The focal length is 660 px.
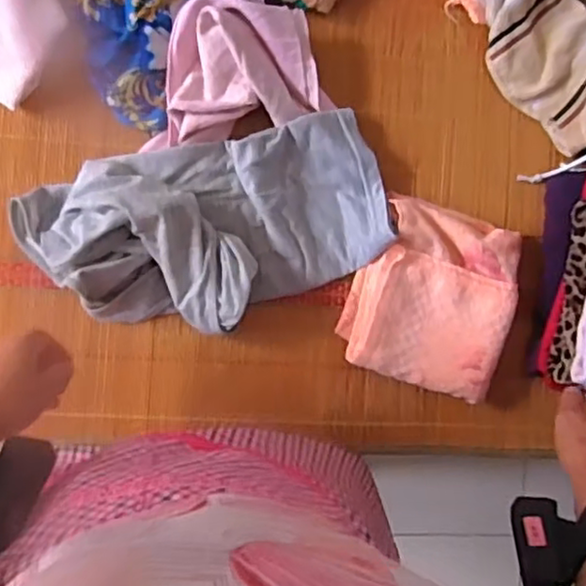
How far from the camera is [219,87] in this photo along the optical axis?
66.5cm

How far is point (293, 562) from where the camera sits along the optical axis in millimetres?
283

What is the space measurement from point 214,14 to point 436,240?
0.33 meters

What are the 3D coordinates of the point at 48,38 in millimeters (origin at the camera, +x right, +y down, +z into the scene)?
(-246, -257, 640)

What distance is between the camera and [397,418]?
746mm

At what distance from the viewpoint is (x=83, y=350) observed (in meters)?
0.68

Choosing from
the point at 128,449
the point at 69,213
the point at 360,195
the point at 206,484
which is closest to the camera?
the point at 206,484

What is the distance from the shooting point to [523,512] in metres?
0.54

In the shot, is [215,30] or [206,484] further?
[215,30]

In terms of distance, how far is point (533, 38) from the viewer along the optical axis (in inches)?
28.52

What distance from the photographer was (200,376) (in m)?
0.70

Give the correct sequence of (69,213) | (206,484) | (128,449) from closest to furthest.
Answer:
(206,484)
(128,449)
(69,213)

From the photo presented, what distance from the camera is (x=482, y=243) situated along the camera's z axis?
701 millimetres

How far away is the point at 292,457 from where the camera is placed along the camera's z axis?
608 millimetres

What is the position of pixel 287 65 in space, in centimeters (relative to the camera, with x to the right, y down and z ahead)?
(-0.6, -23.7, 66.5)

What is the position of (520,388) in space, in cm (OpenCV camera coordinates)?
(25.8, 10.6, 76.0)

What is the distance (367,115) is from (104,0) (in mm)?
303

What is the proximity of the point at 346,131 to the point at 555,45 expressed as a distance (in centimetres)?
25.8

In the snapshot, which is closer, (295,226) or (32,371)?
(32,371)

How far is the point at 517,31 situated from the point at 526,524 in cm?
51.0

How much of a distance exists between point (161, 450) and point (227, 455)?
5.2cm

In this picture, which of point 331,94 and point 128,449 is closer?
point 128,449

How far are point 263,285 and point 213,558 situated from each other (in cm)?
44.3
